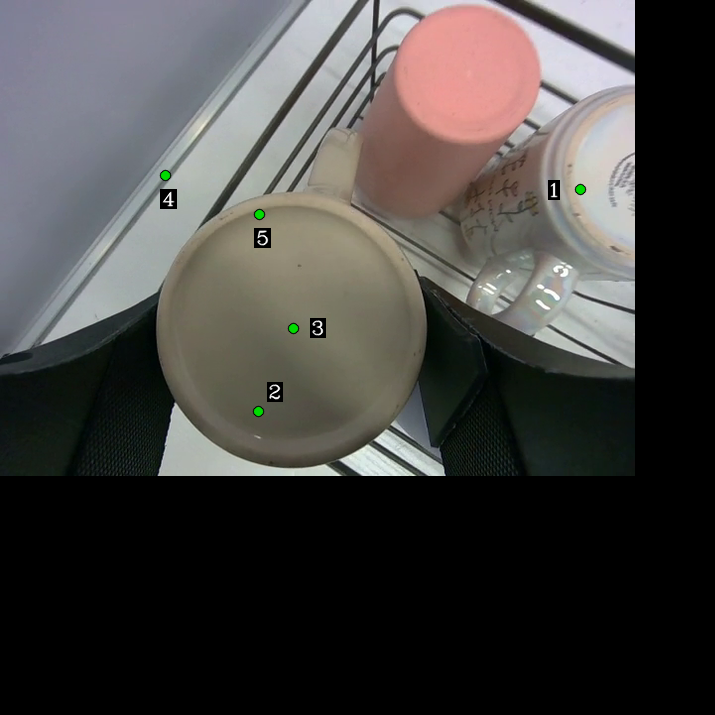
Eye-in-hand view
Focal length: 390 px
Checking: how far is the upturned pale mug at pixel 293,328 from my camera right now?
Around 103 mm.
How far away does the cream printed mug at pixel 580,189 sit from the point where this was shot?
Close to 162 mm.
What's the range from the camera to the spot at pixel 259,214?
It's about 104 mm away.
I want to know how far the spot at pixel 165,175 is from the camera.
About 320 mm from the camera.
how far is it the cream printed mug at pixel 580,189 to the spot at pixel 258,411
Somewhere around 155 mm.
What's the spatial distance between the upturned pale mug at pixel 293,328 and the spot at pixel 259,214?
It's about 32 mm.
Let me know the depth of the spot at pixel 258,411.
102 mm or so.
